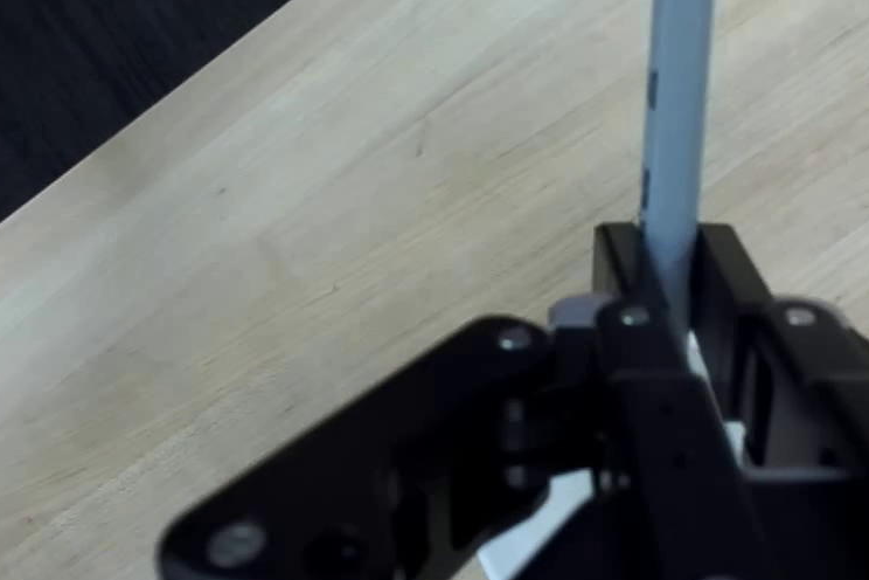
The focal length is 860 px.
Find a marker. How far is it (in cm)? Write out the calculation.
Location: (679, 90)
Edge pixels: (645, 127), (705, 132)
Apparent size = √((705 − 645)² + (132 − 127)²) = 60 px
Physical size ≈ 1.1 cm
Depth = focal length × physical size ÷ apparent size = 860 × 1.1 ÷ 60 = 15.8 cm
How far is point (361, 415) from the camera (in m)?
0.103
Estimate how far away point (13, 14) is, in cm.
124.6
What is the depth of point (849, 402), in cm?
9.9
